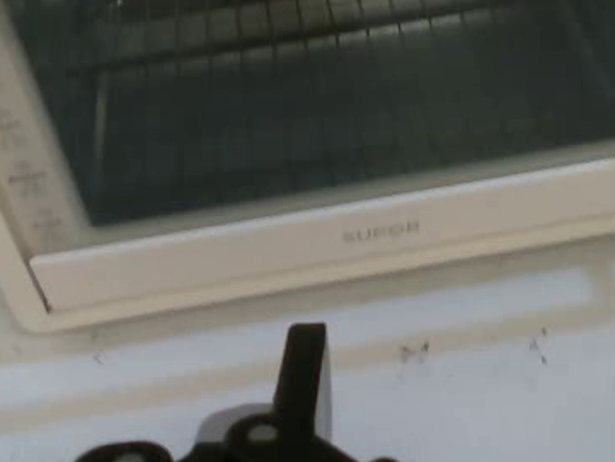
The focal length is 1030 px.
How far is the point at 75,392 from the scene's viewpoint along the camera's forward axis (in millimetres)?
602

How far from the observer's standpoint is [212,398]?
582mm

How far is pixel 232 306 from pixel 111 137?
0.13 meters

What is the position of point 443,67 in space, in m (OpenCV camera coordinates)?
(0.078, -0.094, 0.583)

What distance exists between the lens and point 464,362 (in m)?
0.57

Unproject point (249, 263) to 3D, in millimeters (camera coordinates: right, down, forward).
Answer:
(-33, 19, 597)

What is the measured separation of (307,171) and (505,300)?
0.453 feet

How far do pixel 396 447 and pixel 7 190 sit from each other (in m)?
0.24

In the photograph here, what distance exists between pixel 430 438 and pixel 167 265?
176 millimetres

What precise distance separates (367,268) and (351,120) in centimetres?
8.7

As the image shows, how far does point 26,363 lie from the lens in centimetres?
62.5

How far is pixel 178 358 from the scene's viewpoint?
1.992ft

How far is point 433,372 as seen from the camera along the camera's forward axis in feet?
1.86

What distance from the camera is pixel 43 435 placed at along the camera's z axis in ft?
1.92

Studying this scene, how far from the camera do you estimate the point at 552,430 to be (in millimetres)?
527

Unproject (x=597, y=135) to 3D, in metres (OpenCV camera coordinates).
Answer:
(0.163, -0.054, 0.573)

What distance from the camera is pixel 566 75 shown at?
0.58 m

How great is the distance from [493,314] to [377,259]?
0.242 feet
